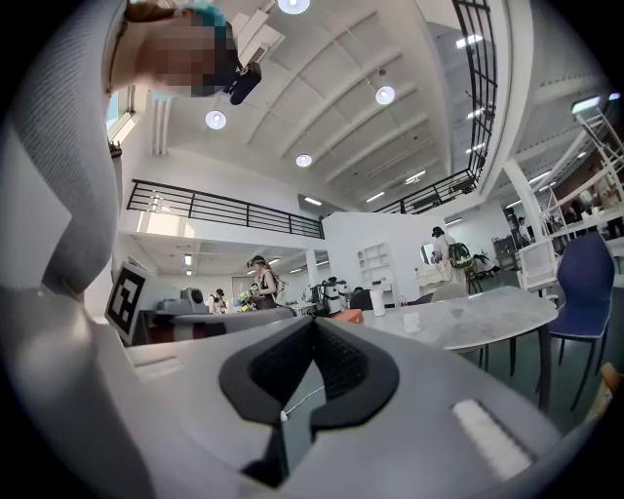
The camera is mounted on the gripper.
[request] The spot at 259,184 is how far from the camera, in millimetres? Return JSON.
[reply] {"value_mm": 4647}
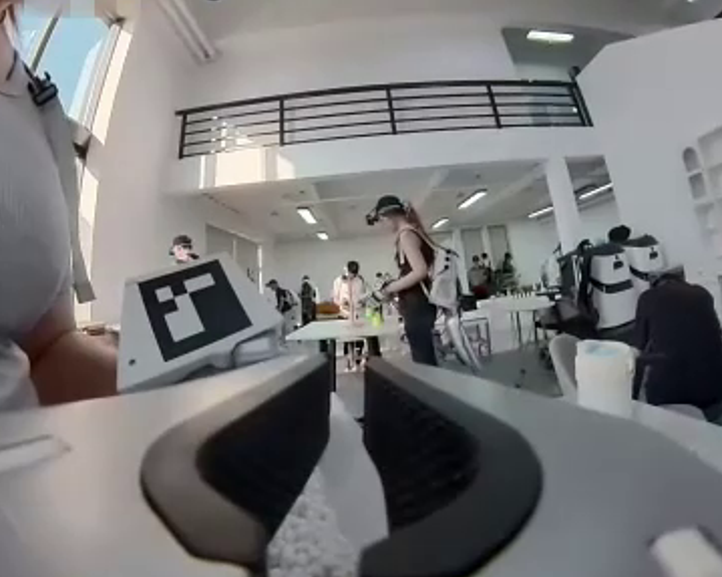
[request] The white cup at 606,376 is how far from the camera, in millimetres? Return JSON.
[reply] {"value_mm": 392}
